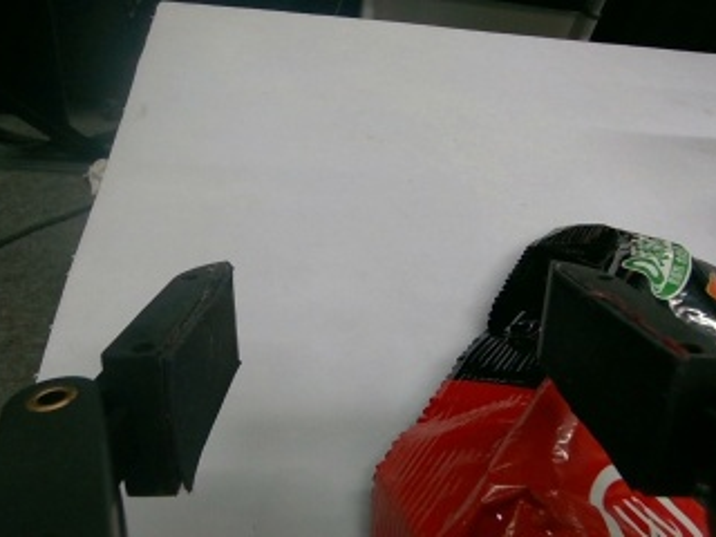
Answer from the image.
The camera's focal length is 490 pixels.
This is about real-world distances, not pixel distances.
The distance of the point at x=146, y=121 from the point at x=99, y=468 is about 0.21 metres.
Comparing the point at x=99, y=468 and the point at x=146, y=121, the more distant object is the point at x=146, y=121.
The distance from the camera to the point at x=515, y=222 is 0.21 metres.
